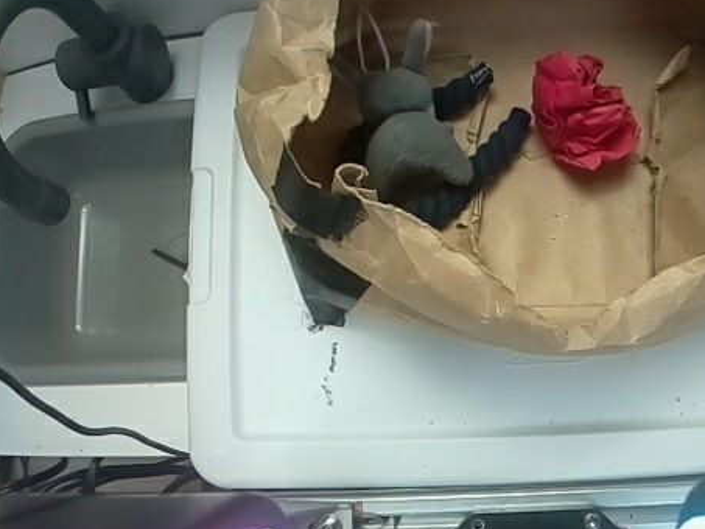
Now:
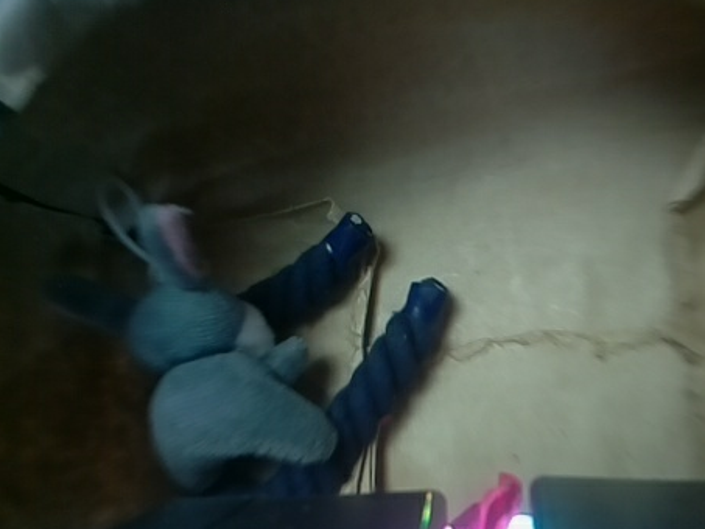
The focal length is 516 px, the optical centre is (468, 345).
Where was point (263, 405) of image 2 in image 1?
[444, 143]
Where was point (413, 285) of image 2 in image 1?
[514, 108]
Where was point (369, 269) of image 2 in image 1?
[483, 100]
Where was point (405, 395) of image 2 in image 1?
[497, 173]
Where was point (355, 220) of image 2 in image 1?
[488, 65]
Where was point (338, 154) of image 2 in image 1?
[472, 33]
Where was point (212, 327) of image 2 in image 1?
[425, 95]
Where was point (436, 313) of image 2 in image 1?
[525, 127]
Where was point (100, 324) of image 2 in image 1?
[351, 84]
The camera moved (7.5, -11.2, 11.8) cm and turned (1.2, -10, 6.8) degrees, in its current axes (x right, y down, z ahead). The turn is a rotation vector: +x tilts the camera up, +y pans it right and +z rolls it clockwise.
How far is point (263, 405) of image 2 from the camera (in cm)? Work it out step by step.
Match in image 1: (444, 143)
Lens distortion: small
Corrected for the turn = (444, 143) rotated by (-1.2, 10, -6.8) degrees = (511, 154)
Disparity in y = 154 - 405 = -251 px
Pixels from centre = 154 - 345 = -191 px
Depth = (focal length · move down - pixels from centre · move ahead) / disparity = (516 · (-11.2) - (-191) · 11.8) / (-251) = (-5779.2 - (-2253.8)) / (-251) = -3525.4 / (-251) = 14.0 cm
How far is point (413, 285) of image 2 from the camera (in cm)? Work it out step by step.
Match in image 1: (514, 108)
Lens distortion: small
Corrected for the turn = (514, 108) rotated by (-1.2, 10, -6.8) degrees = (577, 106)
Disparity in y = 106 - 285 = -179 px
Pixels from centre = 106 - 345 = -239 px
Depth = (focal length · move down - pixels from centre · move ahead) / disparity = (516 · (-11.2) - (-239) · 11.8) / (-179) = (-5779.2 - (-2820.2)) / (-179) = -2959 / (-179) = 16.5 cm
